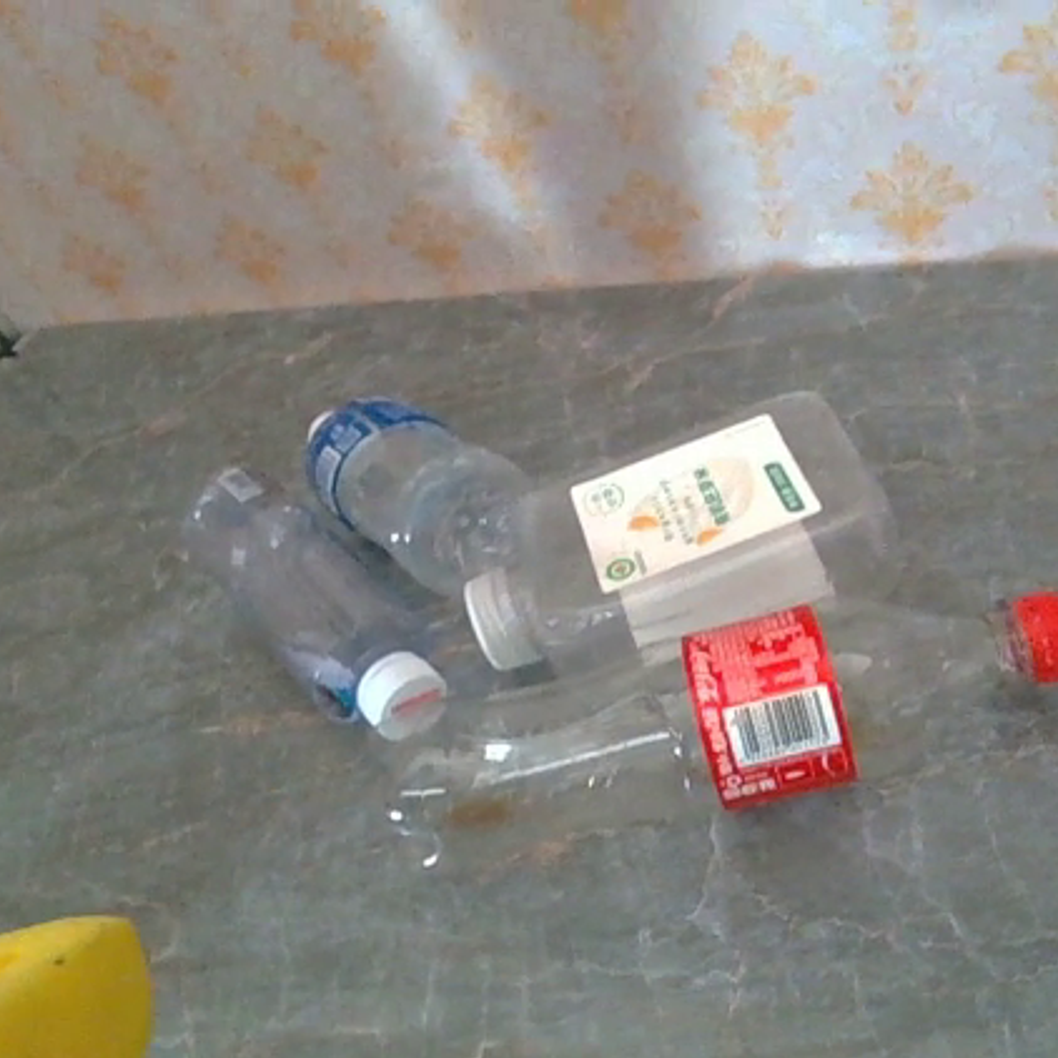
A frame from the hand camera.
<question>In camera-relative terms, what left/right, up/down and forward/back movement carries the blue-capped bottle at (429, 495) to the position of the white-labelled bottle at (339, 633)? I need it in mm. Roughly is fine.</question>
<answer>35 millimetres left / 55 millimetres down / 4 millimetres back</answer>
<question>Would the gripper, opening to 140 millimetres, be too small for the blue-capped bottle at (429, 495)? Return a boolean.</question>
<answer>False</answer>
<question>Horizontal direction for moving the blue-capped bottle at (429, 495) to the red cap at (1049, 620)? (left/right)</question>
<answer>Right</answer>
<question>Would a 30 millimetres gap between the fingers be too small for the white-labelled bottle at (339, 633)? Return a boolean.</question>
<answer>True</answer>
